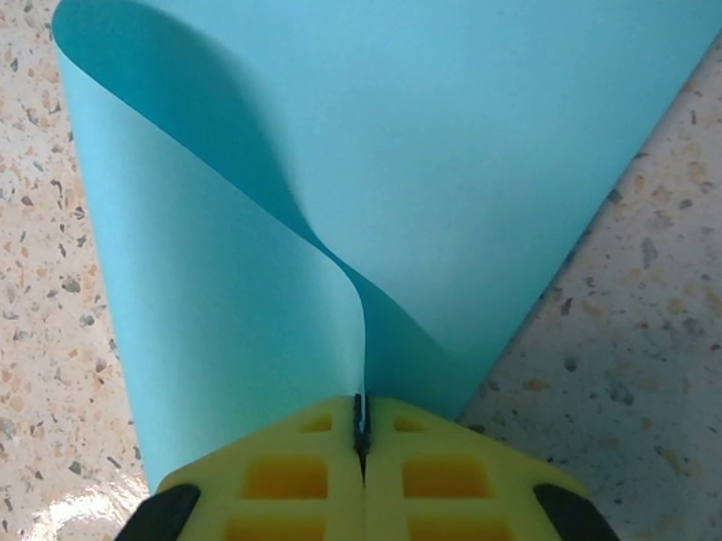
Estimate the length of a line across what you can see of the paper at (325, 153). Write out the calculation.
Actual size ~ 10.5 cm
Opposite edges: (89, 203), (684, 79)
Size in pixels = sqrt((684 - 89)**2 + (203 - 79)**2) = 608 px
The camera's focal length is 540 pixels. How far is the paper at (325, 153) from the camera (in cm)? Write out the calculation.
Depth = focal length * actual size / size in pixels = 540 * 10.5 / 608 = 9.3 cm
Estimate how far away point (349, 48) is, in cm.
9.1
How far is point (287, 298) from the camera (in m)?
0.10
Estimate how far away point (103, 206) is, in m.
0.10
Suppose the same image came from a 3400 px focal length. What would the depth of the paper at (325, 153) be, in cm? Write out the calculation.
Depth = focal length * actual size / size in pixels = 3400 * 10.5 / 608 = 58.7 cm
